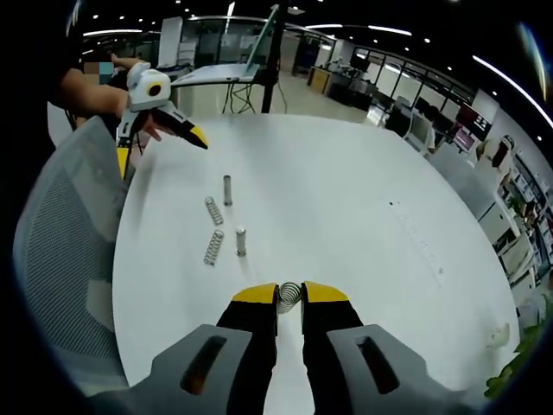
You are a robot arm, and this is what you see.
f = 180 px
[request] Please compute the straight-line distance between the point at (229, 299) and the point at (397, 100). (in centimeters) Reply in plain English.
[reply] A straight line from the point at (229, 299) to the point at (397, 100) would be 536.0 centimeters long.
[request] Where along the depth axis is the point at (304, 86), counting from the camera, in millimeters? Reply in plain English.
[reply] The depth of the point at (304, 86) is 4473 millimeters.
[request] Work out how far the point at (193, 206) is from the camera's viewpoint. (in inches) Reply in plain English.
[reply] Looking through the camera, the point at (193, 206) is about 11.5 inches away.
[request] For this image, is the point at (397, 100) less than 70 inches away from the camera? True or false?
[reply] False.
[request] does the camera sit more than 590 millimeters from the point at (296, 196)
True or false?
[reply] False.
